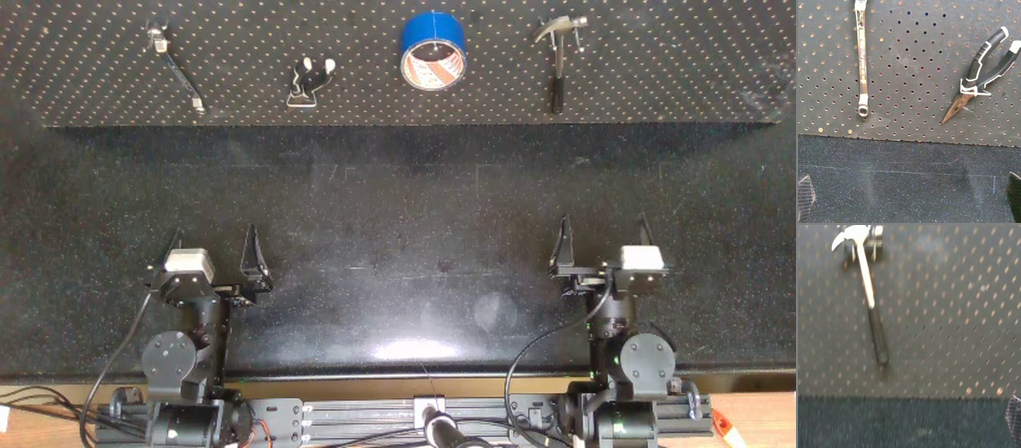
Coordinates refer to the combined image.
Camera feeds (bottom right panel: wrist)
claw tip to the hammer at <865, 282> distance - 24 cm
